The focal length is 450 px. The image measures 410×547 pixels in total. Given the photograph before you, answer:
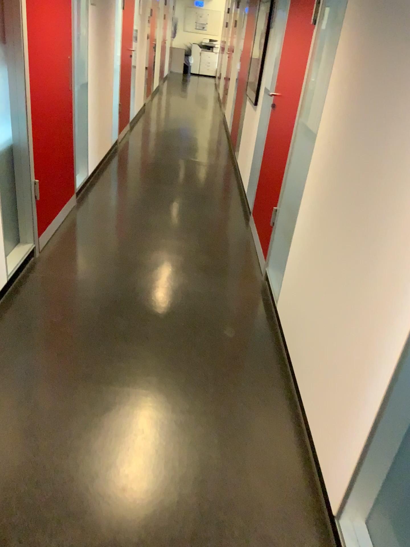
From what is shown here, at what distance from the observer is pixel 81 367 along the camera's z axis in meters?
2.08

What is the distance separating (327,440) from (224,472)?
39 centimetres

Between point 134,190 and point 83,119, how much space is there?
2.67ft

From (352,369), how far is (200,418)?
0.74m

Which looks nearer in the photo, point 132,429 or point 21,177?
point 132,429

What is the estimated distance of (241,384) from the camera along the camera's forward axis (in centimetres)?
211

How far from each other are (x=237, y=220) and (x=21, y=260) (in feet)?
6.14

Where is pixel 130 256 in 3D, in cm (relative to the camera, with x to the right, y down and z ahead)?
(-51, -8, 311)

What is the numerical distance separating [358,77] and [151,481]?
1.62 metres

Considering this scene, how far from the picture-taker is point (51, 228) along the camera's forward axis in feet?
10.6

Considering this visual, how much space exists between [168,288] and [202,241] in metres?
0.79

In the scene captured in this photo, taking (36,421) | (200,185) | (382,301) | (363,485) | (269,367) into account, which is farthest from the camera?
(200,185)

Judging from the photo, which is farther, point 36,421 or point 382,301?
point 36,421

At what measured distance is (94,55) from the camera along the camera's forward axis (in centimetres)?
411

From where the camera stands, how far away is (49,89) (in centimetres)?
282

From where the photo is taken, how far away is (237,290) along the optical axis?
2.87m

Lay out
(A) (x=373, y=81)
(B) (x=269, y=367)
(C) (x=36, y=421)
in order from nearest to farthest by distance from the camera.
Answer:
(A) (x=373, y=81), (C) (x=36, y=421), (B) (x=269, y=367)

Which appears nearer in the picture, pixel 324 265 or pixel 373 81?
pixel 373 81

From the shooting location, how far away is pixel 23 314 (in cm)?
237

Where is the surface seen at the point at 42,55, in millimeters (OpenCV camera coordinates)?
(-946, -1241, 2660)

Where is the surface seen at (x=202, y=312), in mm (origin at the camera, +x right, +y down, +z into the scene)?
(-8, 256, 2615)

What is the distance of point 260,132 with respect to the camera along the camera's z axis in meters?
4.06

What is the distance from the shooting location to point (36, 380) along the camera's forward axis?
1.97 m
